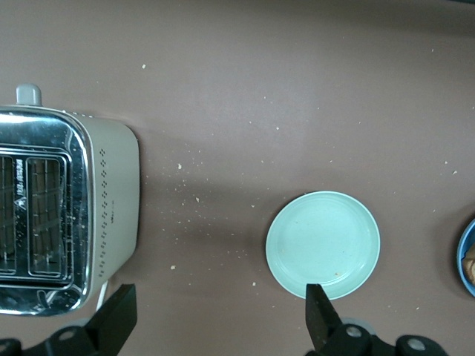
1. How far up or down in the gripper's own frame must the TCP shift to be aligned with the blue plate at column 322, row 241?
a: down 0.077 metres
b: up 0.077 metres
a
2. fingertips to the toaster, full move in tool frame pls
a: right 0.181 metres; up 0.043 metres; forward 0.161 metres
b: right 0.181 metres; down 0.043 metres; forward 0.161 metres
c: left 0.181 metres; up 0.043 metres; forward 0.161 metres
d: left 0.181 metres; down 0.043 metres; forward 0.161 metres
c
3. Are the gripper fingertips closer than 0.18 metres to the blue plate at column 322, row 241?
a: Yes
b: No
b
